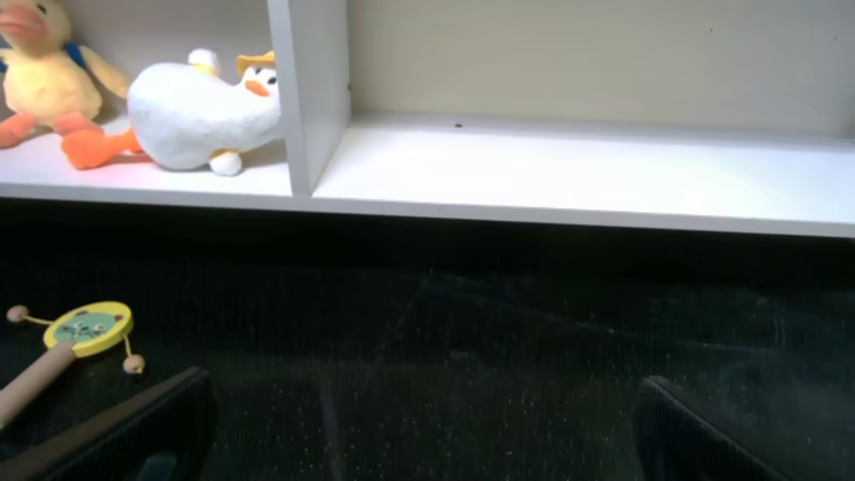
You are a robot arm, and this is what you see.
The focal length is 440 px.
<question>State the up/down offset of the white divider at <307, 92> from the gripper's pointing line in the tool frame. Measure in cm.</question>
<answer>2.5 cm up</answer>
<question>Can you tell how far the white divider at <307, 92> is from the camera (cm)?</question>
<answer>29.2 cm</answer>
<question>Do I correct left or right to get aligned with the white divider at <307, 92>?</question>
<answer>left</answer>
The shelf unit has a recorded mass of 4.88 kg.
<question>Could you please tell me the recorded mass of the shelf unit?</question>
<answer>4.88 kg</answer>
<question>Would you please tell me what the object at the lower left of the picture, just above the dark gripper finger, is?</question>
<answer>A toy rattle drum</answer>
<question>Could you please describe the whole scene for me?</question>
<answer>A white shelf unit with a vertical divider stands above a dark, shiny surface. Two plush ducks, one yellow and one white, are in the left compartment, while the right compartment looks empty. A small toy rattle drum with a handle lies on the dark surface at the left, and dark gripper fingers show at the bottom.</answer>
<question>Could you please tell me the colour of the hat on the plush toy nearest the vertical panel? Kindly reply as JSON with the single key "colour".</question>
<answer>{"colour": "yellow"}</answer>
